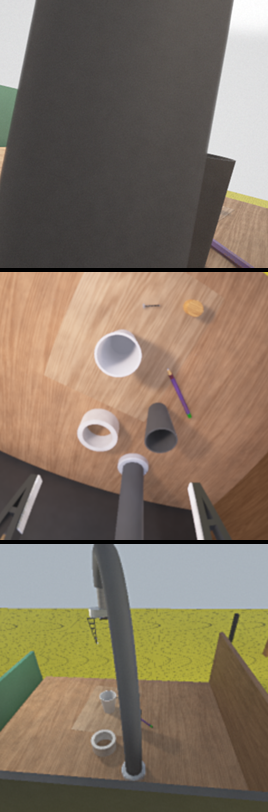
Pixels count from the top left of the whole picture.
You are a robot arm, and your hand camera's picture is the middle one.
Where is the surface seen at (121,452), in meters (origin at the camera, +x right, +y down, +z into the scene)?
(-0.036, 0.135, 0.586)

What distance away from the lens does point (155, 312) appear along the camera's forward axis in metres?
0.39

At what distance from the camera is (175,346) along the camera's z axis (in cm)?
42.2

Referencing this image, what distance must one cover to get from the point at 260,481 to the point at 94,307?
68.6 centimetres

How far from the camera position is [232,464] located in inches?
23.85

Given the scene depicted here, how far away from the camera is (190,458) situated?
59.0cm

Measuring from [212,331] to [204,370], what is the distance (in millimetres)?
90

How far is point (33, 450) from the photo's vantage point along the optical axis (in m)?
0.60

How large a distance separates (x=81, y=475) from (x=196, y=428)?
402 mm

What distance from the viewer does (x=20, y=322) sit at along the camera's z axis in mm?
398

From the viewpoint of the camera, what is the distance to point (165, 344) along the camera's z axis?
1.381 feet

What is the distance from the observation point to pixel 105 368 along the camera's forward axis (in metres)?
0.36

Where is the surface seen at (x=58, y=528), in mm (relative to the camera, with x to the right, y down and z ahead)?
(-225, 363, 513)

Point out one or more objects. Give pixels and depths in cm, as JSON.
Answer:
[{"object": "cylinder", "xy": [193, 307], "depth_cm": 34.3}, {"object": "cup", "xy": [117, 353], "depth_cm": 42.8}, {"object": "pencil", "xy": [178, 394], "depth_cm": 47.0}]
